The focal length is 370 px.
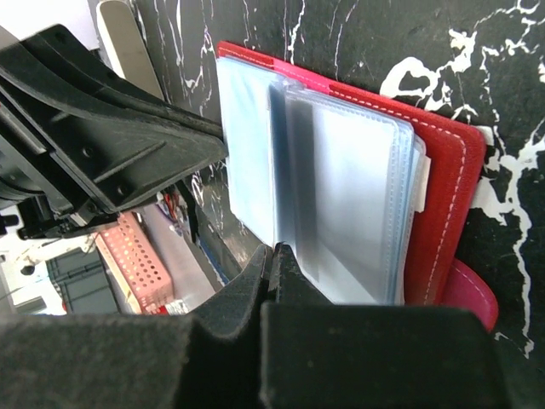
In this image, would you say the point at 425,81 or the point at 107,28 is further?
the point at 107,28

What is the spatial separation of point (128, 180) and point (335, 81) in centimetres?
15.4

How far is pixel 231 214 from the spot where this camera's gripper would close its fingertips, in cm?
14.3

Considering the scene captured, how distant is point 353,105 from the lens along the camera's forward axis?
12.2cm

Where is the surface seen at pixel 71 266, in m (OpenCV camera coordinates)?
(-1.417, 0.438, 2.678)

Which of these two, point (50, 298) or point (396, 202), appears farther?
point (50, 298)

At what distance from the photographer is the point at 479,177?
0.309 ft

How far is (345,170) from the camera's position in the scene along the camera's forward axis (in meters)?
0.128

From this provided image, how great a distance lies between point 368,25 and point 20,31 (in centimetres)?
63.7

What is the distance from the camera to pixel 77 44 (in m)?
0.224

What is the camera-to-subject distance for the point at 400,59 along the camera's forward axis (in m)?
0.104

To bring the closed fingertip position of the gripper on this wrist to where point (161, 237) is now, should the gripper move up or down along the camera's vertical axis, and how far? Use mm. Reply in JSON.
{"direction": "down", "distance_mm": 42}

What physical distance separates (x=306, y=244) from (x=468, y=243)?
7.7 cm

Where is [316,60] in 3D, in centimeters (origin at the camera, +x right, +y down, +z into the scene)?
(1.7, -5.4, 13.8)

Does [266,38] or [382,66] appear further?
[266,38]

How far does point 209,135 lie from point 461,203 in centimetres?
14.8

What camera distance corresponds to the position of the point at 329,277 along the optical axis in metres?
0.159

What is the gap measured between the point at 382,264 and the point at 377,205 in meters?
0.021

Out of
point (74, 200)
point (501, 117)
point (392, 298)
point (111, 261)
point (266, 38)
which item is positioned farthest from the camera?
point (111, 261)

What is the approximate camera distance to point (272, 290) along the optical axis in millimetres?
94

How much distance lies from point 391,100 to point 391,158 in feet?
0.061

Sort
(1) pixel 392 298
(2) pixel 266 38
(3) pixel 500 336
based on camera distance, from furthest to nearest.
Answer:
(2) pixel 266 38 → (1) pixel 392 298 → (3) pixel 500 336

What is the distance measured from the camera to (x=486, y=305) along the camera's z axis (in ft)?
0.335

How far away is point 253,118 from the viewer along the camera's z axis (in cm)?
17.5

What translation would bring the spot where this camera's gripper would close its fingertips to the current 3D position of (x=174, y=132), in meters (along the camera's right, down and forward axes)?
(-0.054, -0.059, 0.060)

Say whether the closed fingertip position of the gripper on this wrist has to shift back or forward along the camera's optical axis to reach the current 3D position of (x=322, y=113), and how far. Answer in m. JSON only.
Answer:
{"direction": "back", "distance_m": 0.019}

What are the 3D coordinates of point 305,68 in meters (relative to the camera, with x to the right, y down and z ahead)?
(0.013, -0.054, 0.145)
